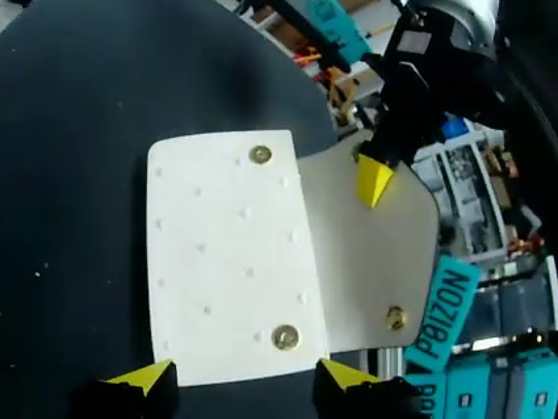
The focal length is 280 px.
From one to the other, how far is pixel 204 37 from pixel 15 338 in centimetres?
49.0

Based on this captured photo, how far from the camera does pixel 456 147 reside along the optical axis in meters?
2.433

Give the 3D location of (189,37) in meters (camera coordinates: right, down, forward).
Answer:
(-0.132, -0.289, 0.376)

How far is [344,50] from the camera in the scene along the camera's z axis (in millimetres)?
1250

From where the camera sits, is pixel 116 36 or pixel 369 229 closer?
pixel 369 229

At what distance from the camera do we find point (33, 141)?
0.164 m

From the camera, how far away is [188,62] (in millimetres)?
352

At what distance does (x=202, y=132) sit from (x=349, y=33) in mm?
1236

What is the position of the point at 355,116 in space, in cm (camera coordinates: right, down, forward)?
(58.1, -71.8, 198.1)

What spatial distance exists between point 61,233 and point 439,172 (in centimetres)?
296.5

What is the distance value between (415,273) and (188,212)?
180mm

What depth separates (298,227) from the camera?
21.4 centimetres

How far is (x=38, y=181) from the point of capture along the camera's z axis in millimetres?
163

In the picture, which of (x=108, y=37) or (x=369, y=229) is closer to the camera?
(x=369, y=229)

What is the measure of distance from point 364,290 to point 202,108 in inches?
11.57

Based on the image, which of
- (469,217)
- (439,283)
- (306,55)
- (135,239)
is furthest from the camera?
(306,55)

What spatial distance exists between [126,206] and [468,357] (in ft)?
3.556

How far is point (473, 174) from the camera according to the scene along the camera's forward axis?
2.266m

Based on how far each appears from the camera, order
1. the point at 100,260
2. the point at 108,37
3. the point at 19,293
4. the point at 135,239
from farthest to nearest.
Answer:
1. the point at 108,37
2. the point at 135,239
3. the point at 100,260
4. the point at 19,293

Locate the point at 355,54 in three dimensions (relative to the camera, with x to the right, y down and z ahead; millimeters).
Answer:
(415, -829, 1271)

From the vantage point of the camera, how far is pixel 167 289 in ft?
0.591

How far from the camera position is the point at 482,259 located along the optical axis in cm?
197.7

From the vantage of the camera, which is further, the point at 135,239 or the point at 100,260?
the point at 135,239
